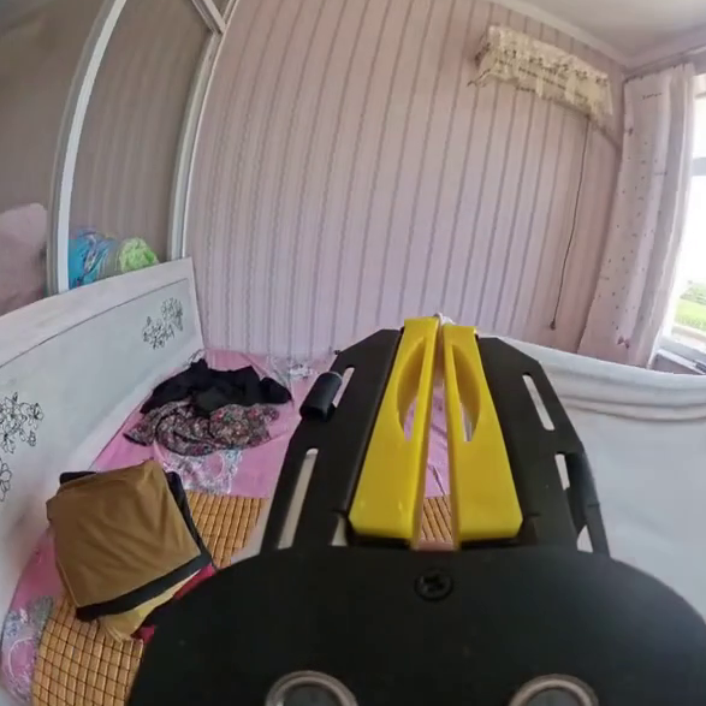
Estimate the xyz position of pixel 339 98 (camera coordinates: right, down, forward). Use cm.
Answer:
(-15.6, -138.4, 156.5)

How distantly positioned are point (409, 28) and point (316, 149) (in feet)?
3.009

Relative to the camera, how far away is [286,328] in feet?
6.709

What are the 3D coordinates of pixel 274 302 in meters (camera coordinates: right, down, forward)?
(-0.465, -0.286, 1.986)

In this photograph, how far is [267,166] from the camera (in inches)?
66.47

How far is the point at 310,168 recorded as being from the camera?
5.630 feet

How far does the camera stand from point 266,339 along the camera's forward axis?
6.759 ft

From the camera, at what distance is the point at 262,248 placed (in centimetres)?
186.3

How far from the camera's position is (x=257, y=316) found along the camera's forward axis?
200.6cm

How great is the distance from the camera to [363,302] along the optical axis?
2002 mm

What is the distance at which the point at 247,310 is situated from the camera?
1.990 m

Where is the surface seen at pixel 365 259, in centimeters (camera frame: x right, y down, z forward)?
(5.7, -53.6, 191.1)

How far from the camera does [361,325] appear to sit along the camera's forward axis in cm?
204.3
